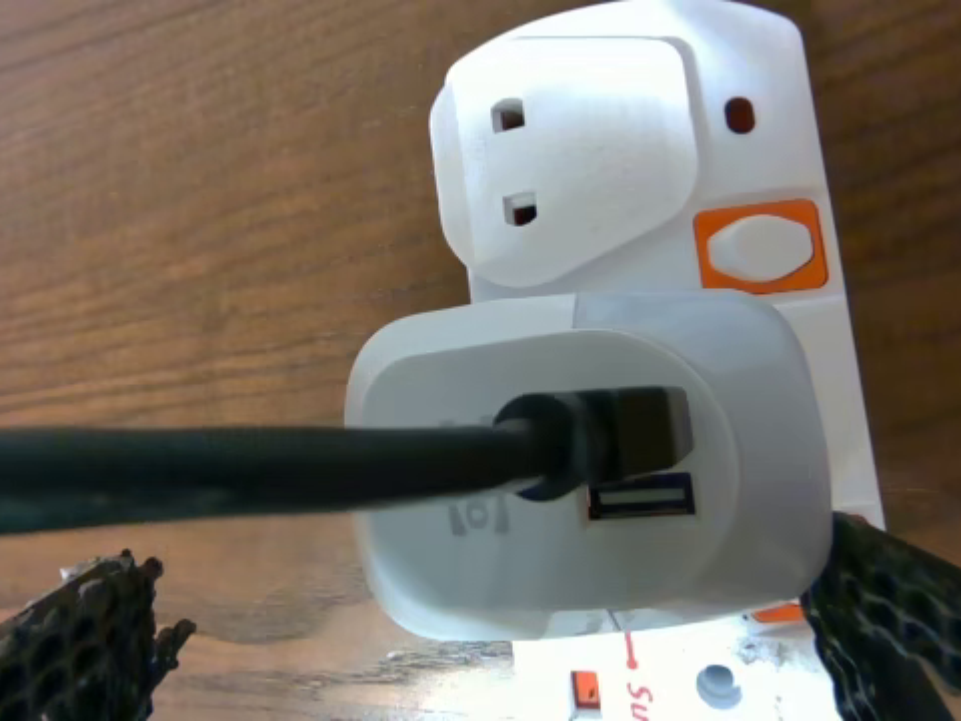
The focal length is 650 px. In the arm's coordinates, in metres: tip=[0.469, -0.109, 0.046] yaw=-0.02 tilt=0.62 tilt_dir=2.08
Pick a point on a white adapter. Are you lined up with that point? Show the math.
White adapter: at (491, 567)
Where the gripper would land if it went straight down: (451, 596)
Error right in the image ≈ 0.008 m
Error up in the image ≈ 0.005 m
Image right, in the arm's axes = (cos(yaw), sin(yaw)) = (cos(-0.02), sin(-0.02)) = (1.000, -0.020)
Image up, in the arm's axes = (-sin(yaw), cos(yaw)) = (0.020, 1.000)
Move = error right * image right + error up * image up = 0.008 * (1.000, -0.020) + 0.005 * (0.020, 1.000) = (0.008, 0.005) m
Target = tip + move = (0.469, -0.109) + (0.008, 0.005) = (0.477, -0.104) m
Distance to move = sqrt(0.008^2 + 0.005^2) = 0.009 m
Lined up (within 0.02 m)? 0.009 < 0.02, so yes
